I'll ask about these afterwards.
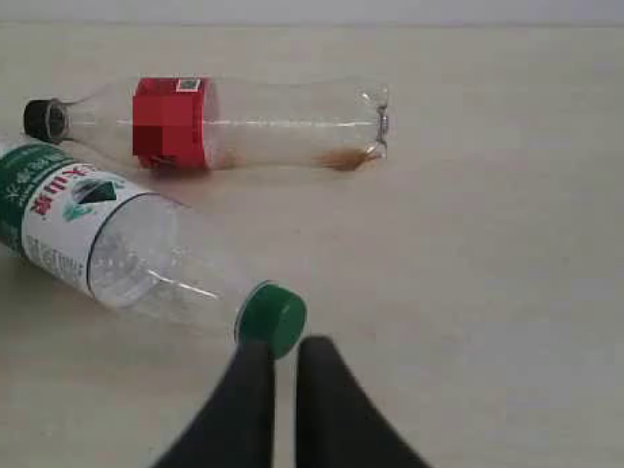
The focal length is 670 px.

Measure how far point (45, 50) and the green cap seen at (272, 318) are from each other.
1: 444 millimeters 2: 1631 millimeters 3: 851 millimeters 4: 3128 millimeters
1
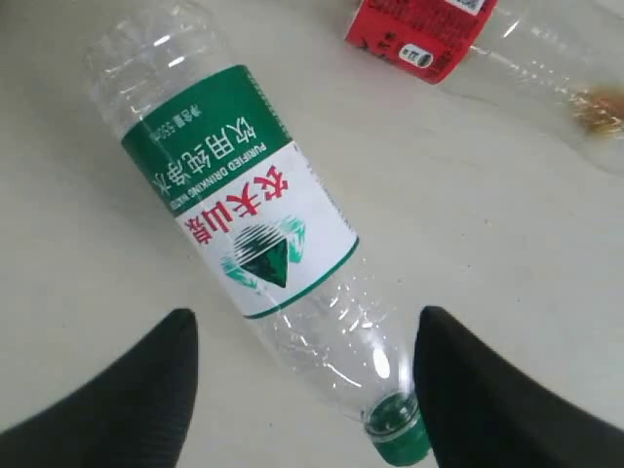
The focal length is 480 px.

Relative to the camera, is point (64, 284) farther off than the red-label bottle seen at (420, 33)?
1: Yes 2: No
1
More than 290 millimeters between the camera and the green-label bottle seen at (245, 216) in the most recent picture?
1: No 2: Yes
1
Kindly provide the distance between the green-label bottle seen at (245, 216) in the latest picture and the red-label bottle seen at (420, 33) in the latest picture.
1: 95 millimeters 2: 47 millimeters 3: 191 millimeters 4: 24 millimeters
1
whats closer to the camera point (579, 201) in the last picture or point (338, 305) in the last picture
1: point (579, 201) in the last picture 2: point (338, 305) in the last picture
2
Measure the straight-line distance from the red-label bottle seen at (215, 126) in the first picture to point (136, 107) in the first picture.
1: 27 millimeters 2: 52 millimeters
2
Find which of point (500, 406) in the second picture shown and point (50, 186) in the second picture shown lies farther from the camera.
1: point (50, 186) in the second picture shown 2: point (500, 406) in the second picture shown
1
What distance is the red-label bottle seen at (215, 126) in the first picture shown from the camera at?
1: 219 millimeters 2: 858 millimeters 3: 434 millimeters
3
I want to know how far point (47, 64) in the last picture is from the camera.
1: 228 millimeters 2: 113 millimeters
1
